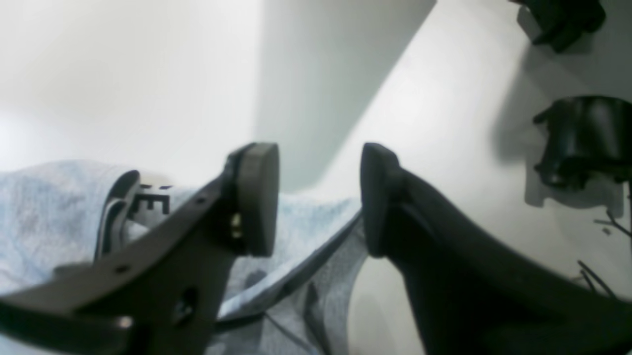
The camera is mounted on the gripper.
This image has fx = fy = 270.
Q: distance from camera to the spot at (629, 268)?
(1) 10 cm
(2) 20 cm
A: (2)
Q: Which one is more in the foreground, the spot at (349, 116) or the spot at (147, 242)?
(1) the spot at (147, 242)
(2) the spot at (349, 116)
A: (1)
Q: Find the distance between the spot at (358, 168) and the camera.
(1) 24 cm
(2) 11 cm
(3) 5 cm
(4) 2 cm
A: (1)
